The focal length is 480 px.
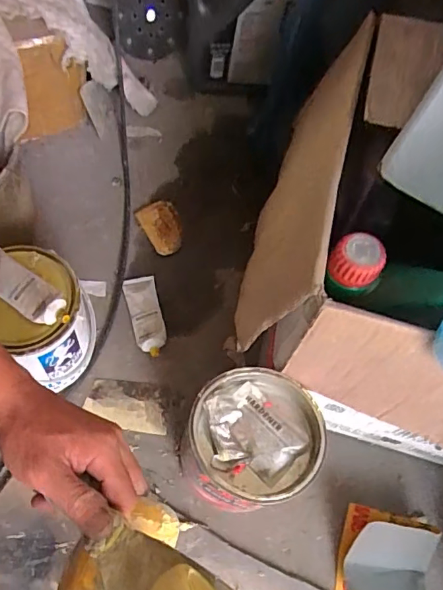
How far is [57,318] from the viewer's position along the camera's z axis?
21.17 inches

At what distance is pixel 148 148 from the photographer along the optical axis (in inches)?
36.10

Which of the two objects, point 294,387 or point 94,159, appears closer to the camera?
point 294,387

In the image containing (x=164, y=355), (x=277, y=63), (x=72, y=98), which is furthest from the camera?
(x=277, y=63)

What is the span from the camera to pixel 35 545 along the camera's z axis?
55.7 cm

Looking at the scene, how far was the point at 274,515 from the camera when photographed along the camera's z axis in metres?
0.637

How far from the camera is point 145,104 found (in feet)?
3.085

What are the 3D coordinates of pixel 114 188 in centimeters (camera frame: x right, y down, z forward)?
(-19.3, -18.3, 85.9)

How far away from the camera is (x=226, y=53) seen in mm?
962

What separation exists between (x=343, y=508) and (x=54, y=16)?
818mm

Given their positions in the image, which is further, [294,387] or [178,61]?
[178,61]

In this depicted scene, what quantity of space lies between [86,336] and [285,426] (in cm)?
28.9

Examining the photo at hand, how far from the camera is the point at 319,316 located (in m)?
0.451

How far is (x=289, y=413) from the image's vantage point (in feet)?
1.872

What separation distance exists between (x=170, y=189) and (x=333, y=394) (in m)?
0.490

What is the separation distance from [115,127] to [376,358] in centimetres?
67.7

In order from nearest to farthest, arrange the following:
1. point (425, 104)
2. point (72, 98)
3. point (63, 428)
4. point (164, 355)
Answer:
point (63, 428) → point (425, 104) → point (164, 355) → point (72, 98)

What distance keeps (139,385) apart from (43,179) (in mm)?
420

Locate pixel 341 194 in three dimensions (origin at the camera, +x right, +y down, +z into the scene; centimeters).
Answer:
(13.5, -11.2, 61.2)

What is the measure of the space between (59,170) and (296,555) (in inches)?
28.93

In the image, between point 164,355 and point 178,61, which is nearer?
point 164,355

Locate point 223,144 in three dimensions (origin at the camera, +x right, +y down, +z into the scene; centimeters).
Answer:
(-0.5, -27.5, 95.9)

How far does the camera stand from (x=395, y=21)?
0.637 m
